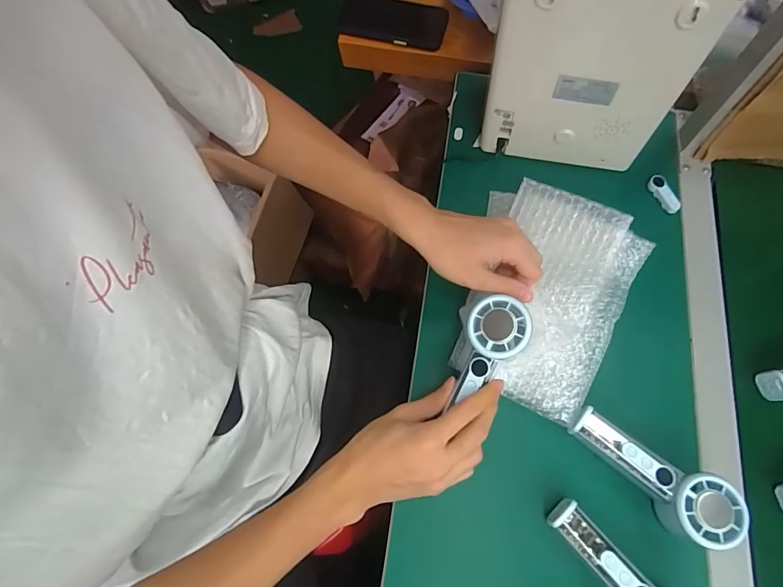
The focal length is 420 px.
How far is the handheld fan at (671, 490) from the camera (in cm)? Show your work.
Edges: (569, 432), (748, 529)
True size ≈ 19.0 cm
Size in the image = √((748 − 569)² + (529 − 432)²) = 204 px
Distance = focal length × true size / size in the image = 420 × 19.0 / 204 = 39.1 cm
